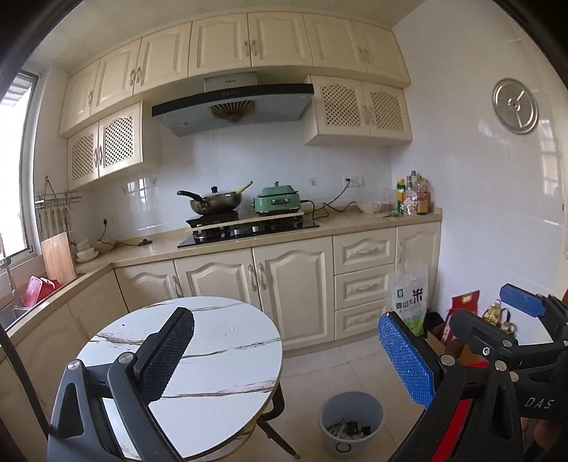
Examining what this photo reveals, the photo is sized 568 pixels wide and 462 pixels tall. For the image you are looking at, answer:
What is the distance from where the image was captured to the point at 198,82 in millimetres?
1058

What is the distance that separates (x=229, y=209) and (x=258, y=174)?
1.614 ft

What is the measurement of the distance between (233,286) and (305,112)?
133.7 centimetres

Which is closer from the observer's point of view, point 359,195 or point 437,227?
point 437,227

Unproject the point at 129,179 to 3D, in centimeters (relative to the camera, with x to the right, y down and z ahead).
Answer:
(-128.4, -56.9, 142.5)

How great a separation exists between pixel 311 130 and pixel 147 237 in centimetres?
151.3

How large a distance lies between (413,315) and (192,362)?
1467 millimetres

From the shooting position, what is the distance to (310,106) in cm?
132.5

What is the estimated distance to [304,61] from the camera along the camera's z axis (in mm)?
1050

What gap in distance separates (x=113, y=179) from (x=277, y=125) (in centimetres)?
145.3

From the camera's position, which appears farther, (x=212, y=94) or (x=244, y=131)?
(x=244, y=131)

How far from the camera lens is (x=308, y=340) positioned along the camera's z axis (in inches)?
53.30

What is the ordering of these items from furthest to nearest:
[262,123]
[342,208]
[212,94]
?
[342,208] → [262,123] → [212,94]

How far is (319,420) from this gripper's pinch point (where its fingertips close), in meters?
0.920

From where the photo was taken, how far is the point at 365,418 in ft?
2.384

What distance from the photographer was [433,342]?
1054 mm

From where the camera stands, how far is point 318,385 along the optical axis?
979mm

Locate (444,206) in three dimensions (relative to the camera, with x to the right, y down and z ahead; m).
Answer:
(1.077, -0.285, 1.196)

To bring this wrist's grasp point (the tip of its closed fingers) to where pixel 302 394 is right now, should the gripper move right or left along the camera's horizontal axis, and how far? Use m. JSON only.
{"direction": "right", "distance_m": 0.085}

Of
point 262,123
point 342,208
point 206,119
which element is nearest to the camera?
point 206,119

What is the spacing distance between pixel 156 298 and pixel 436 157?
81.72 inches

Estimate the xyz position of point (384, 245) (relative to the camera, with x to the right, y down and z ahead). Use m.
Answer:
(0.671, -0.026, 1.401)

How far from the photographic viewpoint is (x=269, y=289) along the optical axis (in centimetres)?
133.8

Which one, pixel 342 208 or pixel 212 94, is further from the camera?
pixel 342 208

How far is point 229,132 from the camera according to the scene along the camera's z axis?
1525mm

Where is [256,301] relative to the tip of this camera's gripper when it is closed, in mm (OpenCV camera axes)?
(-182, 291, 1203)

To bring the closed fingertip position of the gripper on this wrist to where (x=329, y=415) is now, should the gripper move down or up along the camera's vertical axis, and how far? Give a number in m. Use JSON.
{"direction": "down", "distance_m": 0.717}
